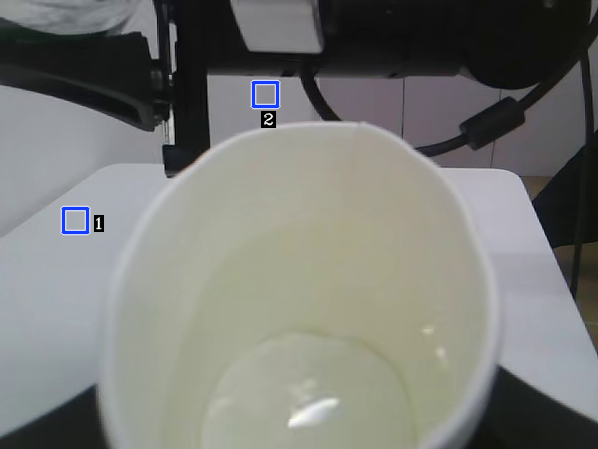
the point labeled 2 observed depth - 0.859 meters
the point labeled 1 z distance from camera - 0.549 meters
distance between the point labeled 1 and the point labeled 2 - 0.435 meters
